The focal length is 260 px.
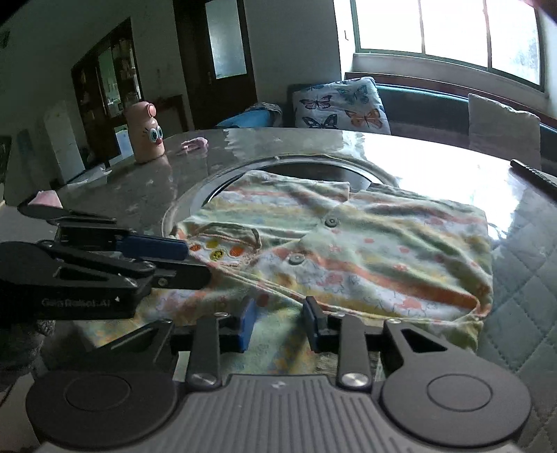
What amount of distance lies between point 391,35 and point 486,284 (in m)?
2.733

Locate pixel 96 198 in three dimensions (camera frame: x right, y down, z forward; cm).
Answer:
(-37.4, -9.0, 43.1)

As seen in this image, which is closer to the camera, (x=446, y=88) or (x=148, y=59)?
(x=446, y=88)

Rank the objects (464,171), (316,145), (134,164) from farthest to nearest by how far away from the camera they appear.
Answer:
(134,164) → (316,145) → (464,171)

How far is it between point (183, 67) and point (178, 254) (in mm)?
2813

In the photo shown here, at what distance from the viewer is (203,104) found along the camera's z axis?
97.04 inches

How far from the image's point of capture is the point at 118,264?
0.376ft

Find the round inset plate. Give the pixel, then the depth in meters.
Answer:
(195, 202), 0.348 meters

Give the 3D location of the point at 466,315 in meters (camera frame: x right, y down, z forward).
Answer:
(0.125, 0.049, 0.133)

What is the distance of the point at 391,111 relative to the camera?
149.9 centimetres

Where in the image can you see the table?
(522, 314)

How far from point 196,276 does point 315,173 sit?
0.278 metres

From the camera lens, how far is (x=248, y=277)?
0.186 m

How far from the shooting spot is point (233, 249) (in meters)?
0.235

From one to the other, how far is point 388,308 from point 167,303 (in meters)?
0.157

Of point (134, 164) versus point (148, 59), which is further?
point (148, 59)

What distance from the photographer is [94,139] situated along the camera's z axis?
352.0 cm

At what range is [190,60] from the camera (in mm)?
2128

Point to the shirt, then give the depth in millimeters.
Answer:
(348, 251), 216 millimeters

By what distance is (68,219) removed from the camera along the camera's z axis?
0.464ft
